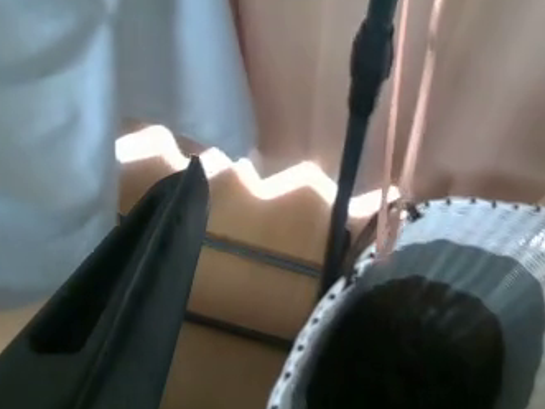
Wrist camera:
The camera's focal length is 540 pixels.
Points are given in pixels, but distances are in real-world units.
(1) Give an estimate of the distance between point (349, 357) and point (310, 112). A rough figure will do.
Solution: approx. 45cm
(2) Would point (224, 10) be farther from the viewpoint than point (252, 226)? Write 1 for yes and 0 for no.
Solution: 0
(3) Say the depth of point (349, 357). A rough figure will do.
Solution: approx. 98cm
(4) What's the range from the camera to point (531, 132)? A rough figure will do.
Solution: approx. 79cm
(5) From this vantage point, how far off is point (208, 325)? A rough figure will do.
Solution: approx. 105cm
